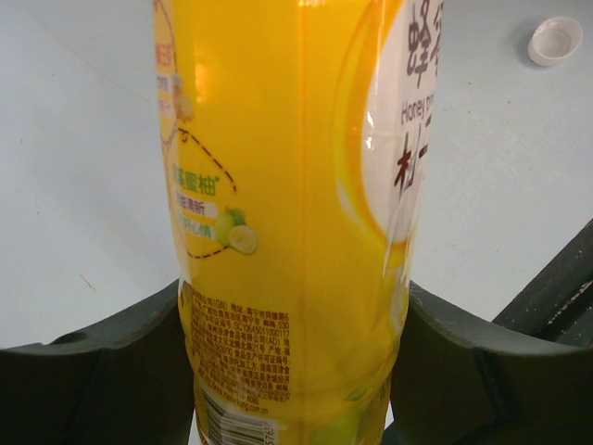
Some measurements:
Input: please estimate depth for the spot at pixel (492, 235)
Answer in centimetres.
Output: 28.5 centimetres from the camera.
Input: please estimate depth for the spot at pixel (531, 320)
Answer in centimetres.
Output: 27.6 centimetres from the camera.
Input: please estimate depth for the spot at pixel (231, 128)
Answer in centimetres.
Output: 6.2 centimetres from the camera.
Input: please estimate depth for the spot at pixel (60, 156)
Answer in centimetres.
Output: 41.5 centimetres from the camera.
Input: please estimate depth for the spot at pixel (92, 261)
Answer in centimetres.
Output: 39.7 centimetres from the camera.
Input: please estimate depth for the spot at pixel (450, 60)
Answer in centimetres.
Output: 29.5 centimetres from the camera.
